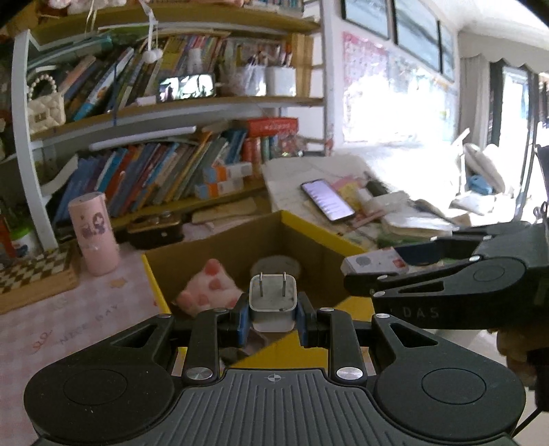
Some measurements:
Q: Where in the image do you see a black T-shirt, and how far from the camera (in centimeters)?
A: can't see any black T-shirt
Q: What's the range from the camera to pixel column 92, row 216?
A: about 40.4 cm
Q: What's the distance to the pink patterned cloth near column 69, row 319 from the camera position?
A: about 32.7 cm
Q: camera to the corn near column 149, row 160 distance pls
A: not visible
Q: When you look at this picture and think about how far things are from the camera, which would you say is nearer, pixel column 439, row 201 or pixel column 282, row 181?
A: pixel column 282, row 181
